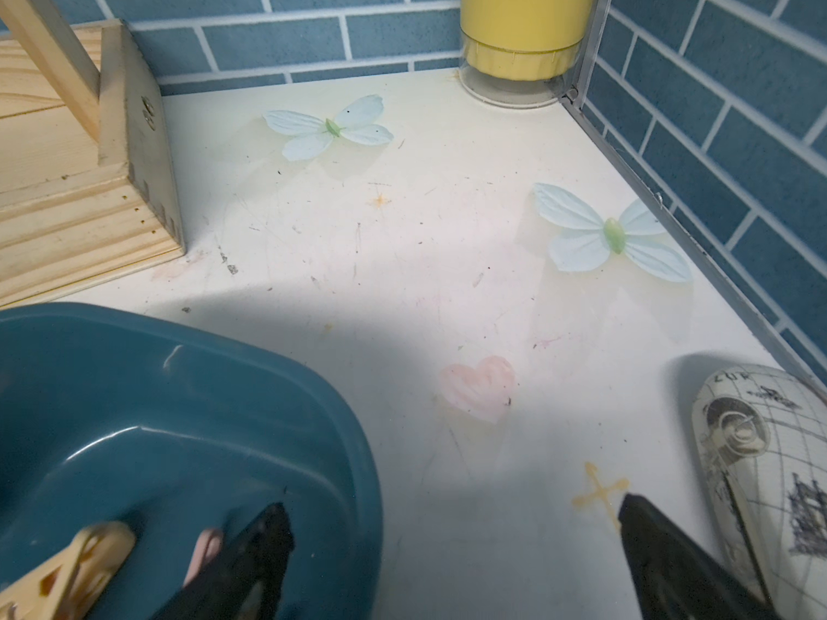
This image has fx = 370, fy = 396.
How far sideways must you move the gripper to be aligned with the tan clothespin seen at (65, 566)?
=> Around 129 mm left.
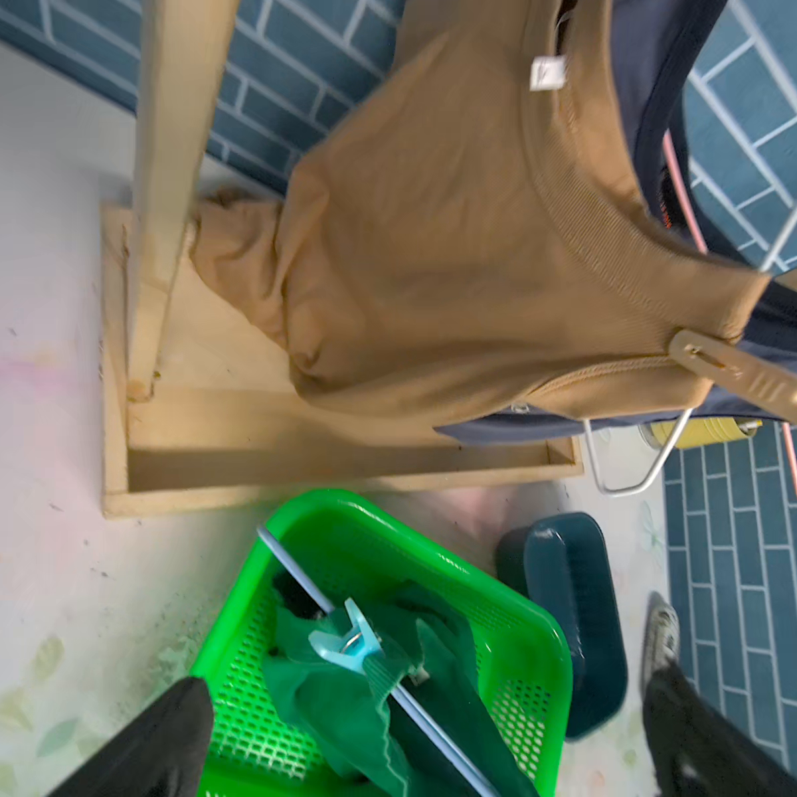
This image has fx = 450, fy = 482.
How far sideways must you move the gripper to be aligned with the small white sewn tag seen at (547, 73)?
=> Around 63 mm right.
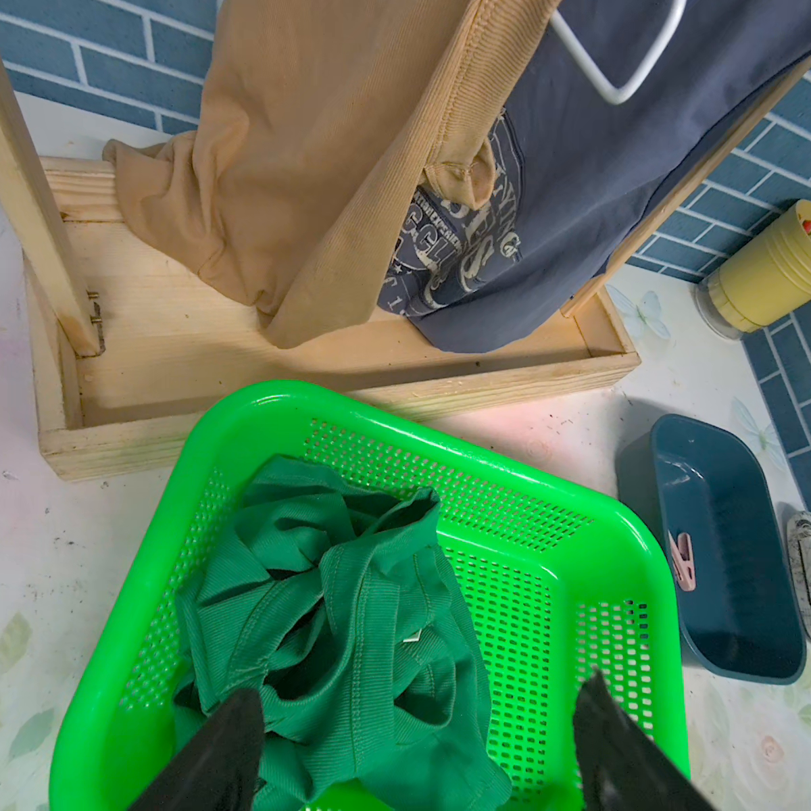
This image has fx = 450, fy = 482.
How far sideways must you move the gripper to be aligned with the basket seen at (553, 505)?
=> Around 112 mm right.
